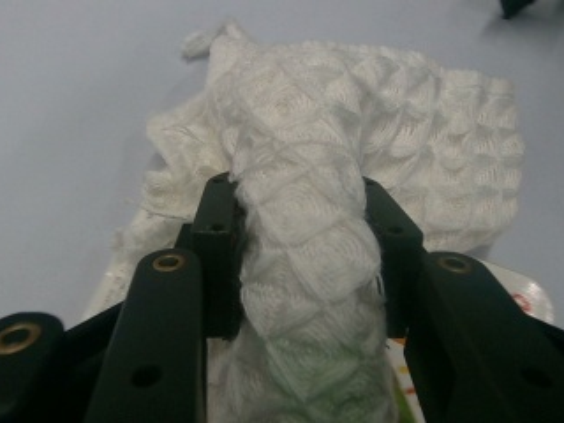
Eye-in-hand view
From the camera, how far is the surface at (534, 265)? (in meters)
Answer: I'd estimate 0.133 meters.
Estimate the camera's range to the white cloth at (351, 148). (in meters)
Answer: Close to 0.086 meters.
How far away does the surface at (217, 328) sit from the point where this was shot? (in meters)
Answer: Depth: 0.078 meters.
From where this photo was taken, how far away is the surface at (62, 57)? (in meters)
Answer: Roughly 0.146 meters.
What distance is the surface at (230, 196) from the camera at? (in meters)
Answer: Depth: 0.087 meters.
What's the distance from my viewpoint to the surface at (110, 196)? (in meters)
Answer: That's 0.128 meters.
